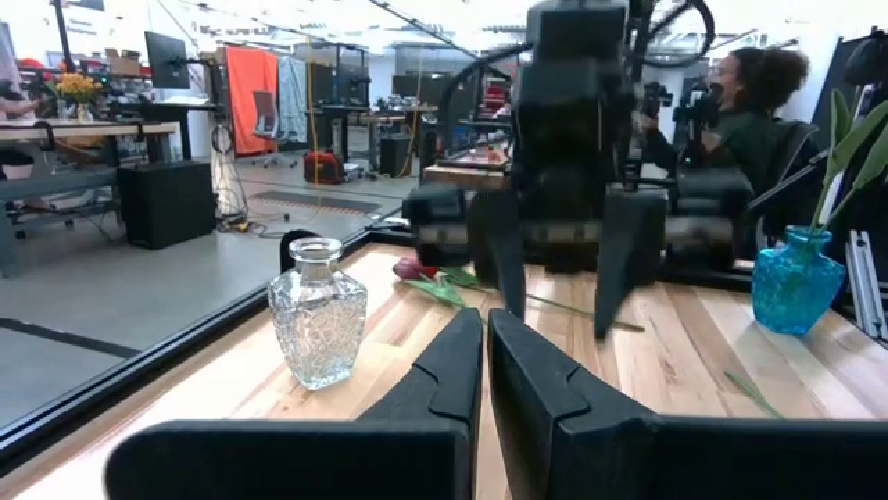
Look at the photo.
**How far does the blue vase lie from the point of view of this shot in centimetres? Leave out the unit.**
52.0

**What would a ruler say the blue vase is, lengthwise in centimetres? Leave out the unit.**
13.5

